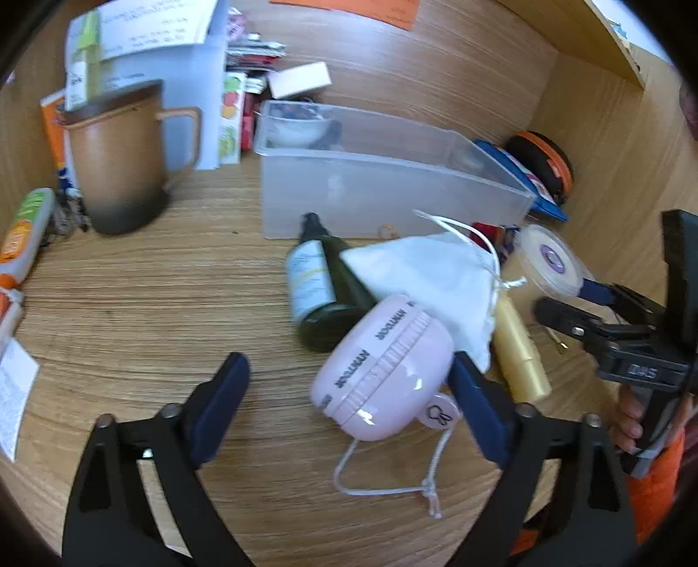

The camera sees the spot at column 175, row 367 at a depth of 11.6 cm.
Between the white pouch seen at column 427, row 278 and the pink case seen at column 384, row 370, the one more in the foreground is the pink case.
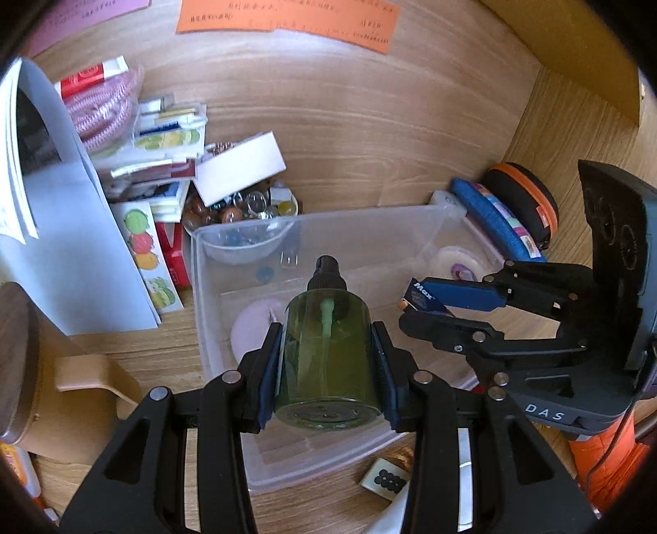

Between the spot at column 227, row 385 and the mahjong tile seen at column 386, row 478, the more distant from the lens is the mahjong tile seen at column 386, row 478.
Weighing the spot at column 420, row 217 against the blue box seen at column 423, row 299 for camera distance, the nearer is the blue box seen at column 423, row 299.
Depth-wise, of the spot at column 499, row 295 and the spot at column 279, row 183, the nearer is the spot at column 499, row 295.
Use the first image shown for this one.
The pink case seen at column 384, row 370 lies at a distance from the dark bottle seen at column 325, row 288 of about 5.0 cm.
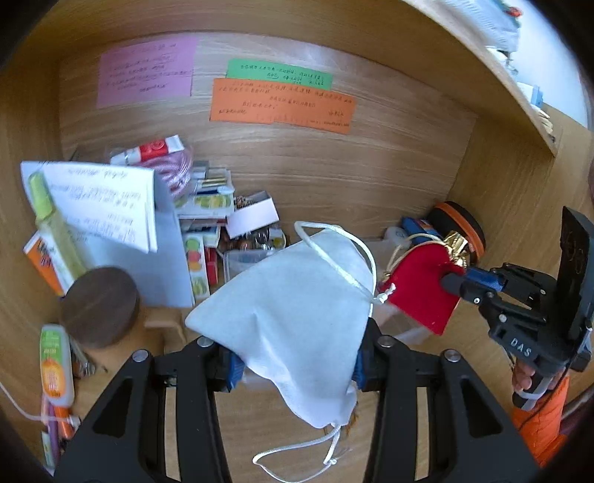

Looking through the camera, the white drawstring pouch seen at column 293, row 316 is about 9.2 cm away.
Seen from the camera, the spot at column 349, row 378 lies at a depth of 8.0 cm.
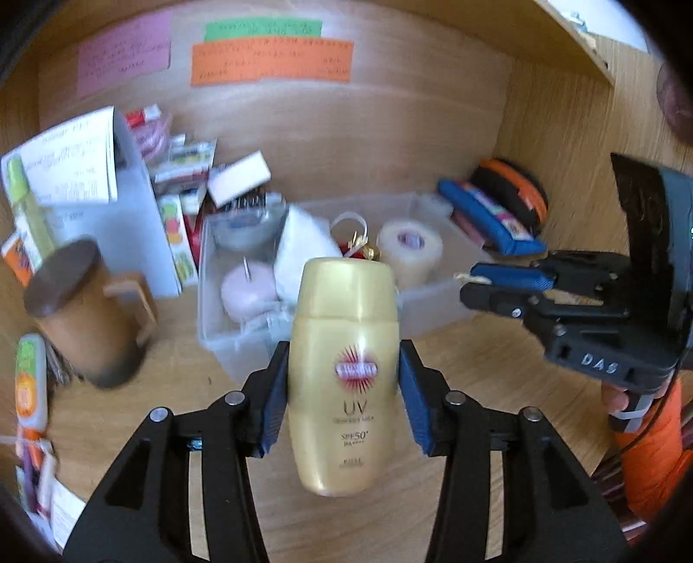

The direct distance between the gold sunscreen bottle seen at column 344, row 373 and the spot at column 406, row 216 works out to 28.7 cm.
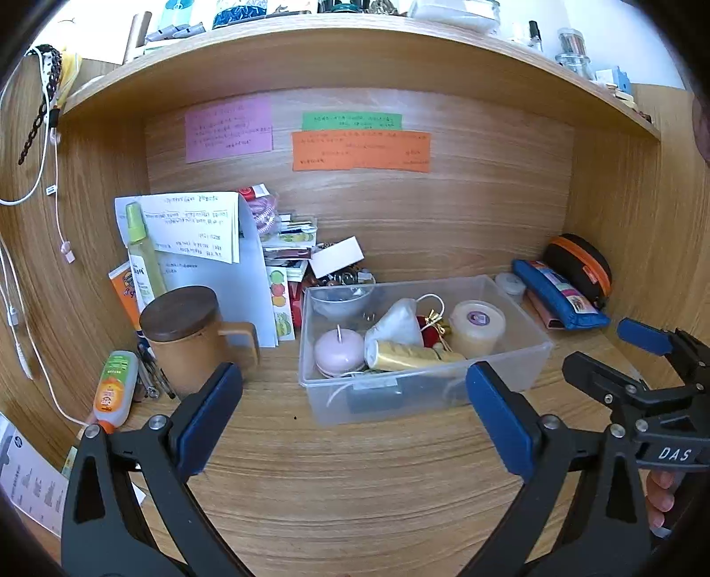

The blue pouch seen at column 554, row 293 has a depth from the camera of 35.3 cm.
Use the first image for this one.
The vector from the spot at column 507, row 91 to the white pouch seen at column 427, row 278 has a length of 49.5 cm.
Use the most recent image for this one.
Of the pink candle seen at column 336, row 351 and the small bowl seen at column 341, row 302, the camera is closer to the pink candle.
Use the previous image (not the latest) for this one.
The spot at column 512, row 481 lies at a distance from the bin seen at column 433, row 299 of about 16.5 cm.
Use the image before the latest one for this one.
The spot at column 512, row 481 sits 4.9 cm from the camera.
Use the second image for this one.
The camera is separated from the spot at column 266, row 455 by 13.3 cm.
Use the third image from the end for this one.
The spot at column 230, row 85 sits 23.9 cm from the camera.
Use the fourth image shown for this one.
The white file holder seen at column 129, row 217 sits 19.0 cm from the camera.
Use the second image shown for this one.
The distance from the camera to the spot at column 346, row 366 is 8.3 cm.
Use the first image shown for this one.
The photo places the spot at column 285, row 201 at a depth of 17.3 cm.
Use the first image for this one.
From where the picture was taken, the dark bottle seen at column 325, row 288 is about 12.3 cm away.
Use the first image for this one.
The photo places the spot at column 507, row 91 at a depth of 34.4 cm.
